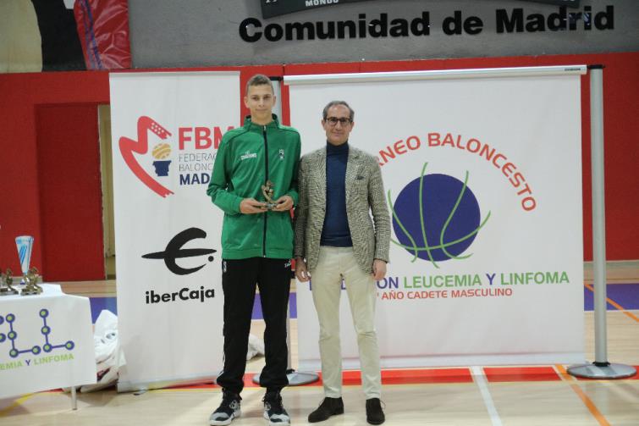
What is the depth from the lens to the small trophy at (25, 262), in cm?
406.2
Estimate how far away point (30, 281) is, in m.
4.08
